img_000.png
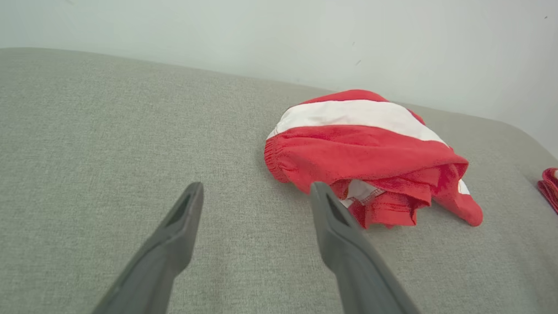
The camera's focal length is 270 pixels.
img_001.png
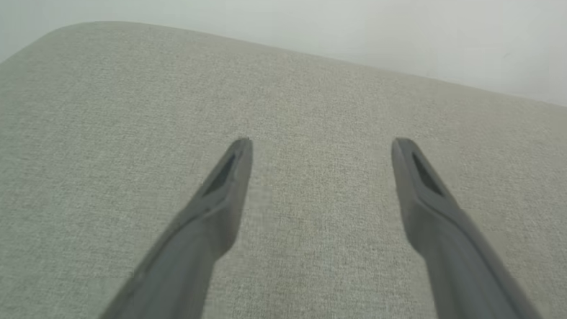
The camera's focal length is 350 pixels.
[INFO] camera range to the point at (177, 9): 57.0 cm
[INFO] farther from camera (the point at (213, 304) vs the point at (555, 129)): the point at (555, 129)
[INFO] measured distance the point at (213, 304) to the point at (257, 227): 5.2 cm
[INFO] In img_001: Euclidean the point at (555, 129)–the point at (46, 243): 48.8 cm
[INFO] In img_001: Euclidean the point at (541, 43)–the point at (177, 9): 61.9 cm
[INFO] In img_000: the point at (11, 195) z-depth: 18.2 cm
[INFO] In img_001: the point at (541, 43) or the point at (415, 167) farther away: the point at (541, 43)
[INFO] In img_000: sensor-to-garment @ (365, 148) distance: 22.9 cm
